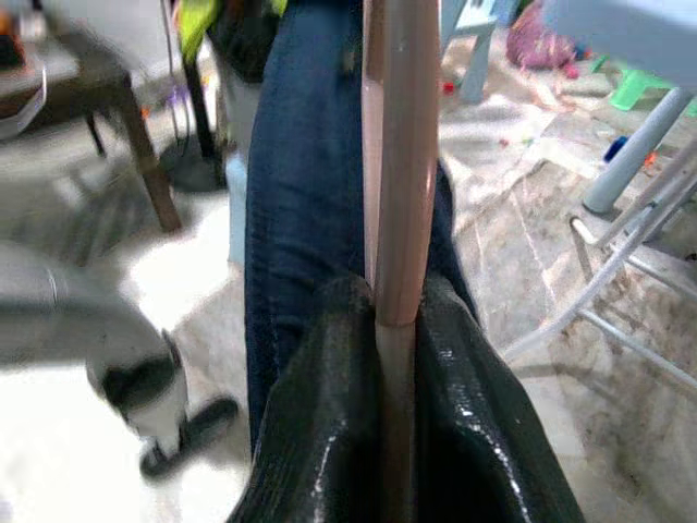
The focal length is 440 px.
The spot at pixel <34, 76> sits 79.9 centimetres from the camera.
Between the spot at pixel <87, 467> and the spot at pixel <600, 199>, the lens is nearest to the spot at pixel <87, 467>.
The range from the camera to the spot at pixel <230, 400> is 85.6 centimetres.
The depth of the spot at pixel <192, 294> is 102.1 centimetres.
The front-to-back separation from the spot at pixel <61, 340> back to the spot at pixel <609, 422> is 50.7 centimetres.
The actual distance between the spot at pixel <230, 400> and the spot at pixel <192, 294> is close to 28.8 centimetres.
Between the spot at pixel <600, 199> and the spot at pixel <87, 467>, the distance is 136.6 centimetres.
